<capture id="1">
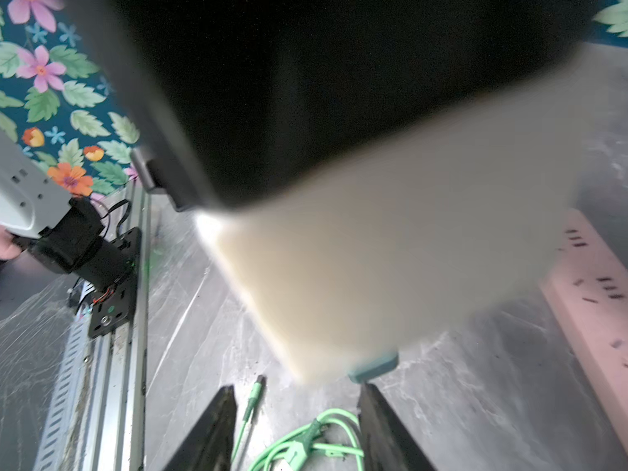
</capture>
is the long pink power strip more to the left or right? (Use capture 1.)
right
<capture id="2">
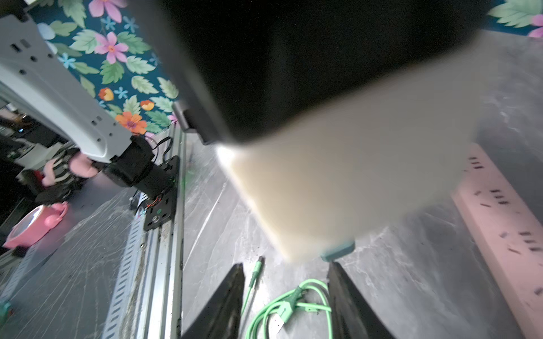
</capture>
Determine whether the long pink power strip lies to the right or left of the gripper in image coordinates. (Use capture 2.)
right
